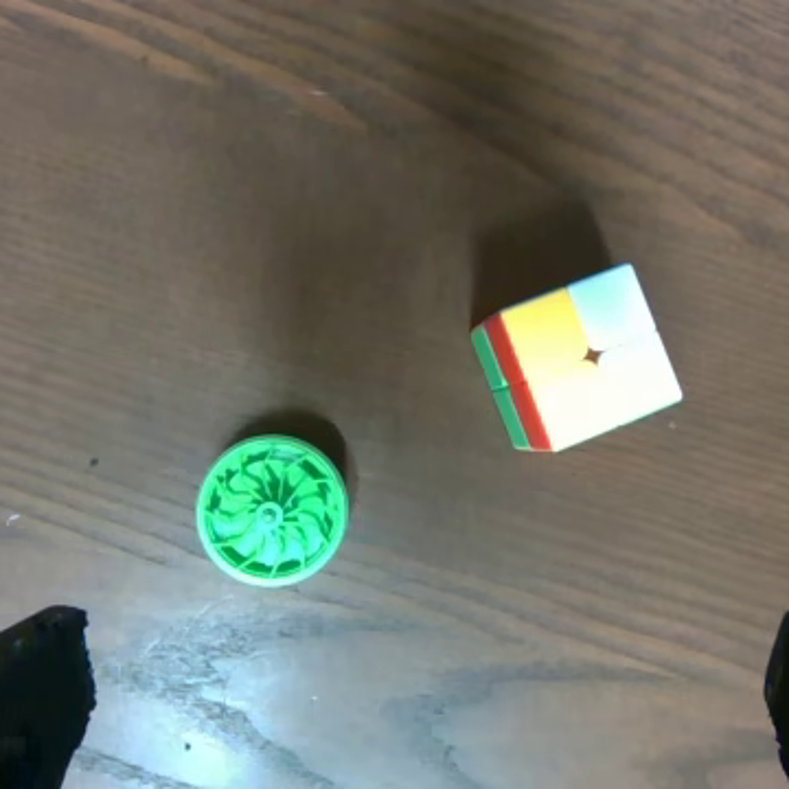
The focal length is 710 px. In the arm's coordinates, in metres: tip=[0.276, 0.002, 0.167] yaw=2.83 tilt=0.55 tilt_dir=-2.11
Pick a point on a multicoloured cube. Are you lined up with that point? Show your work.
Multicoloured cube: pixel (579, 356)
Going straight down, the gripper lands at: (349, 520)
Gap right in the picture ≈ 0.071 m
Gap up in the picture ≈ 0.057 m
Picture right, in the arm's axes = (cos(yaw), sin(yaw)) = (cos(2.83), sin(2.83)) = (-0.952, 0.307)
Picture up, in the arm's axes = (-sin(yaw), cos(yaw)) = (-0.307, -0.952)
Move = gap right × picture right + gap up × picture up = 0.071 × (-0.952, 0.307) + 0.057 × (-0.307, -0.952) = (-0.085, -0.032) m
Target = tip + move = (0.276, 0.002) + (-0.085, -0.032) = (0.191, -0.030) m
Distance to move = √((-0.085)² + (-0.032)²) = 0.091 m
Lined up (within 0.02 m)? 0.091 ≥ 0.02, so no
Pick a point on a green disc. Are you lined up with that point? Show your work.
Green disc: pixel (272, 509)
Going straight down, the gripper lands at: (349, 520)
Gap right in the picture ≈ -0.027 m
Gap up in the picture ≈ 0.006 m
Picture right, in the arm's axes = (cos(yaw), sin(yaw)) = (cos(2.83), sin(2.83)) = (-0.952, 0.307)
Picture up, in the arm's axes = (-sin(yaw), cos(yaw)) = (-0.307, -0.952)
Move = gap right × picture right + gap up × picture up = -0.027 × (-0.952, 0.307) + 0.006 × (-0.307, -0.952) = (0.024, -0.014) m
Target = tip + move = (0.276, 0.002) + (0.024, -0.014) = (0.300, -0.012) m
Distance to move = √(0.024² + (-0.014)²) = 0.028 m
Lined up (within 0.02 m)? 0.028 ≥ 0.02, so no
